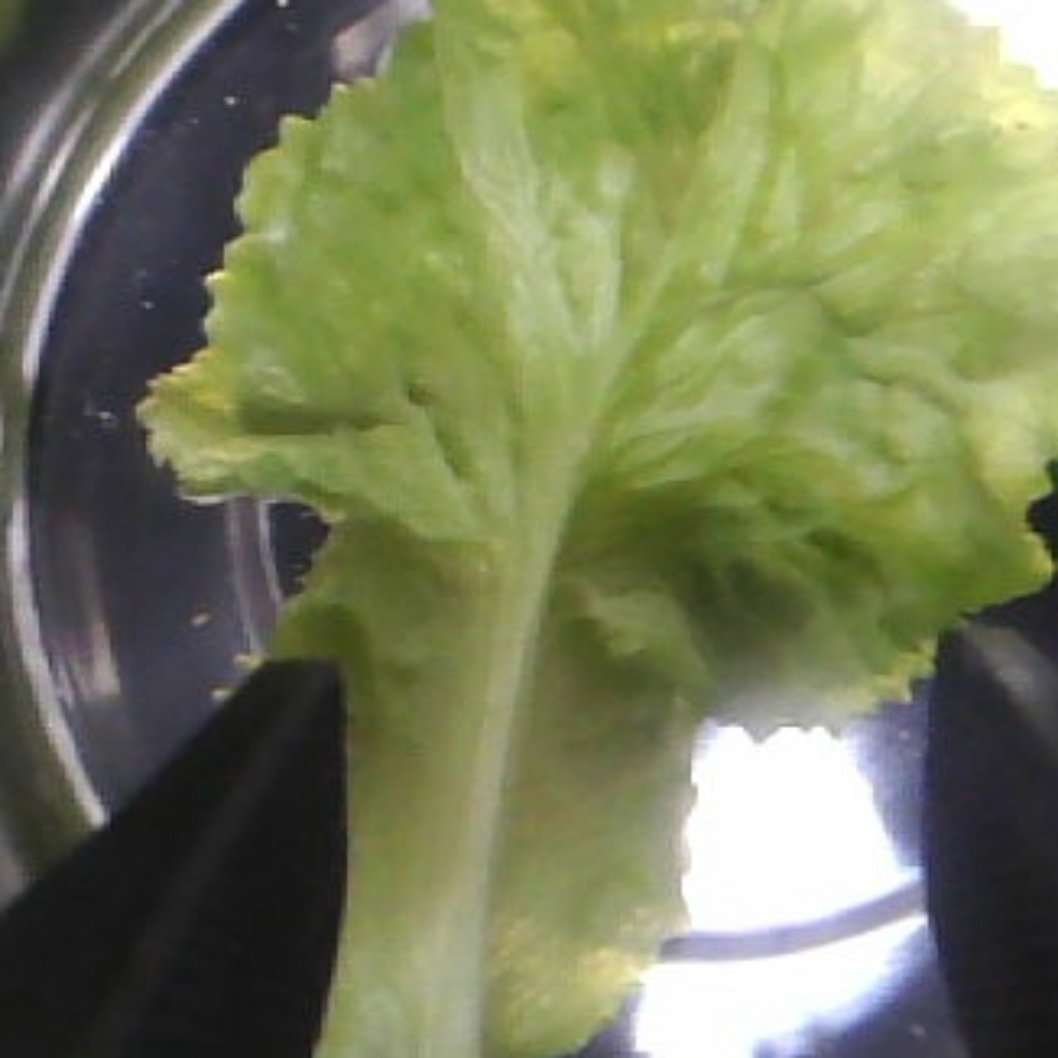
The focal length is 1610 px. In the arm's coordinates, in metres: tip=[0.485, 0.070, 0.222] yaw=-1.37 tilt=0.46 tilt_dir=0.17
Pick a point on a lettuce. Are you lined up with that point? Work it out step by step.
Lettuce: pixel (670, 326)
Going straight down, the gripper lands at: (606, 651)
Error right in the picture ≈ 0.007 m
Error up in the picture ≈ 0.039 m
Picture right, in the arm's axes = (cos(yaw), sin(yaw)) = (cos(-1.37), sin(-1.37)) = (0.199, -0.980)
Picture up, in the arm's axes = (-sin(yaw), cos(yaw)) = (0.980, 0.199)
Move = error right × picture right + error up × picture up = 0.007 × (0.199, -0.980) + 0.039 × (0.980, 0.199) = (0.040, 0.001) m
Goal = tip + move = (0.485, 0.070) + (0.040, 0.001) = (0.525, 0.071) m
Distance to move = √(0.040² + 0.001²) = 0.040 m
Lined up (within 0.02 m)? 0.040 ≥ 0.02, so no
